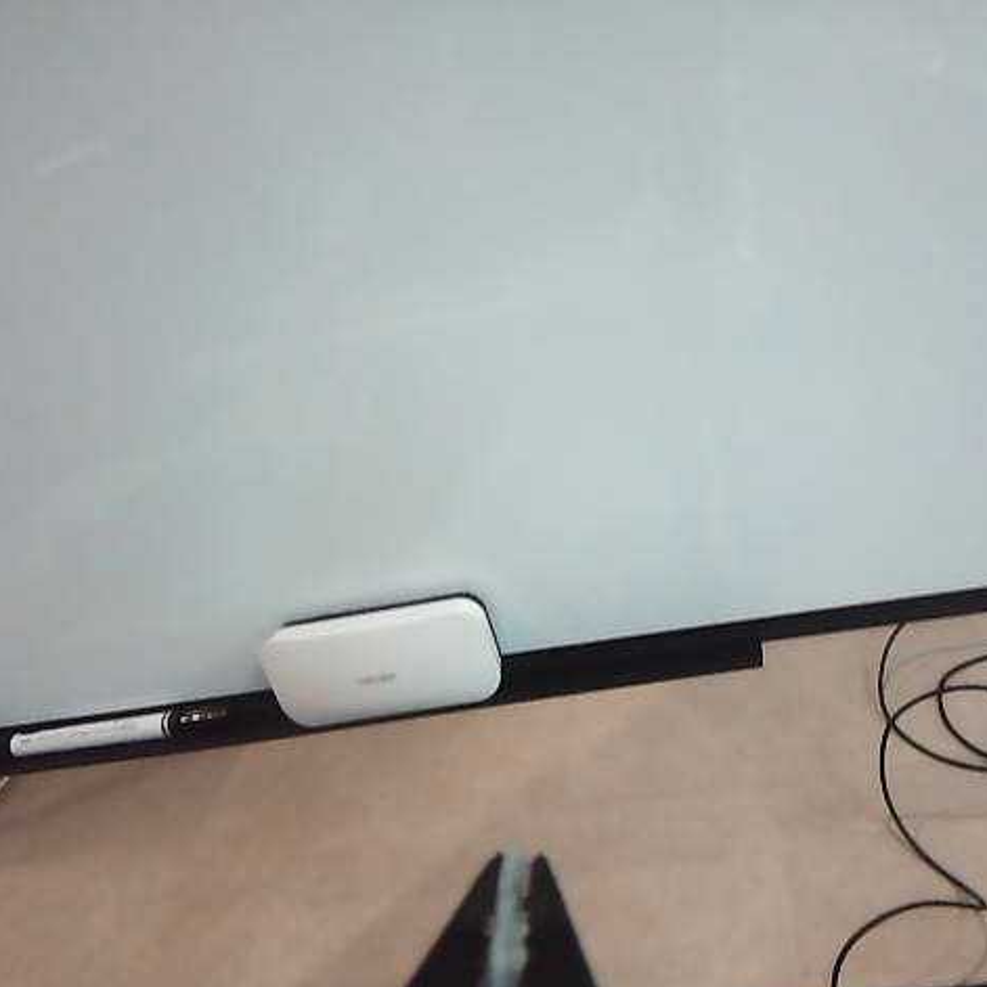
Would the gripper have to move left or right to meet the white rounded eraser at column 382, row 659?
left
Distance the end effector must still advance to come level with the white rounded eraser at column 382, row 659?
approximately 33.2 cm
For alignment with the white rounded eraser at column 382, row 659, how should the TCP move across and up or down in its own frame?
left 12.1 cm and down 26.3 cm
